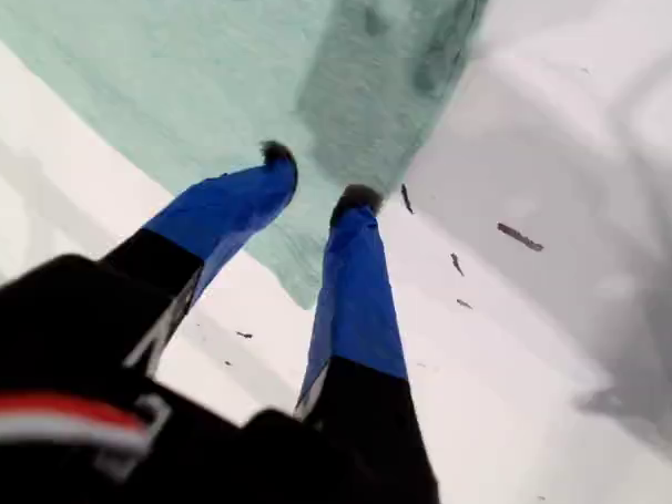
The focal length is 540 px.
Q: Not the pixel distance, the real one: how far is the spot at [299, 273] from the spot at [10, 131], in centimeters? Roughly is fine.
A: Roughly 23cm.
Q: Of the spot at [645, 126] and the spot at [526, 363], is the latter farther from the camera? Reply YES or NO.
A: YES
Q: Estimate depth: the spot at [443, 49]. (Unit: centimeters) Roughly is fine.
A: I'd estimate 18cm.
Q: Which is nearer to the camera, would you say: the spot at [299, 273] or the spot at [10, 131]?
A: the spot at [299, 273]
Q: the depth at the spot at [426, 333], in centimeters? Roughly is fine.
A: I'd estimate 25cm.
